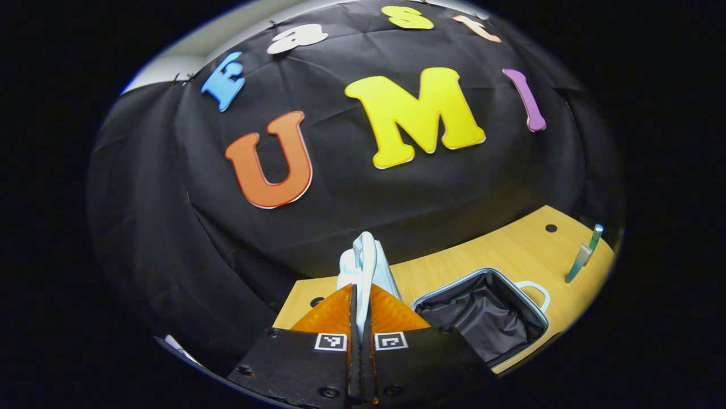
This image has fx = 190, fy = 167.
(1) Out of the point at (467, 114) and the point at (249, 313), which one is the farther away? Answer in a sentence.
Solution: The point at (249, 313) is farther.
(2) What's the distance from my viewpoint to the point at (267, 252)? Measure in centimetres. Tell me briefly.
Solution: Estimated at 54.7 cm.
(3) depth from camera for the point at (464, 297)
Measure in centimetres. Tell me briefly.
Solution: Looks like 32.9 cm.
(4) Checking: how far is the point at (296, 199) from my camera right now? Measure in centimetres. Answer in a sentence.
Solution: It's roughly 49.2 cm from the lens.
(5) At what distance from the camera does the point at (380, 215) appear? Measure in centimetres. Tell me briefly.
Solution: 48.6 cm from the camera.
(6) Could you estimate how far the point at (442, 166) is from the camera? Measure in centimetres. Tell me briefly.
Solution: Maybe 42.8 cm.
